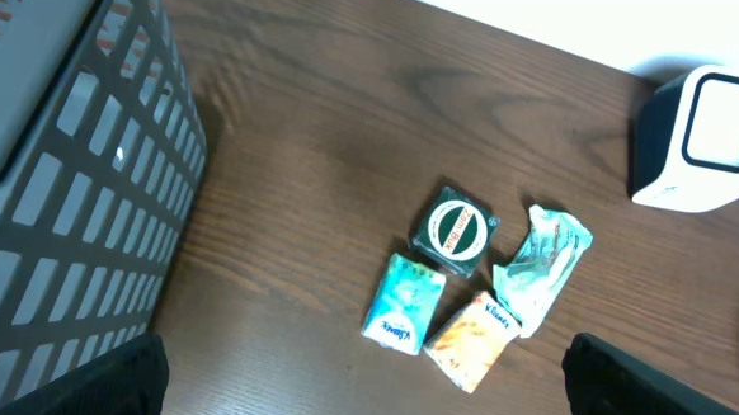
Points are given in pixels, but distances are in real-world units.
The estimated distance from the spot at (23, 27) to the spot at (636, 142) is 51 cm.
The spot at (291, 216) and the spot at (147, 169) are 17 cm apart.
The spot at (151, 372) and the spot at (523, 395) are 37 cm apart.
